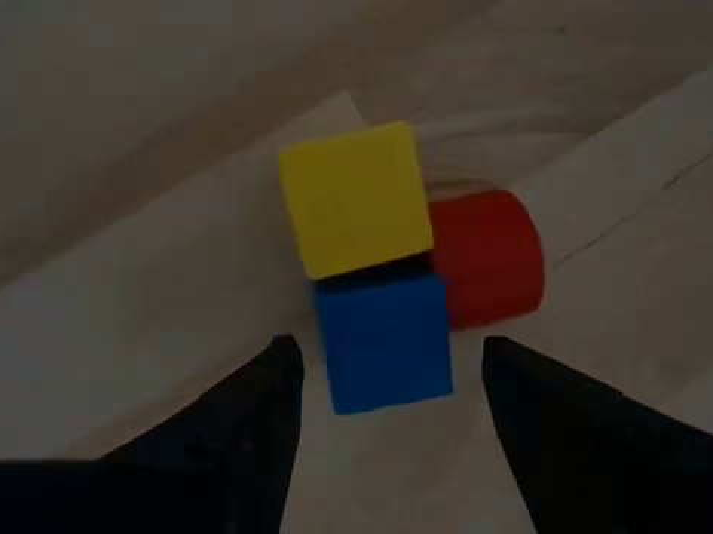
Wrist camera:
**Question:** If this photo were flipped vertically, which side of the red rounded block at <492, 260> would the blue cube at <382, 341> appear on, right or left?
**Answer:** left

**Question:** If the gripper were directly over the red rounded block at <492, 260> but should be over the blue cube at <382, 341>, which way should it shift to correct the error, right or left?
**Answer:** left

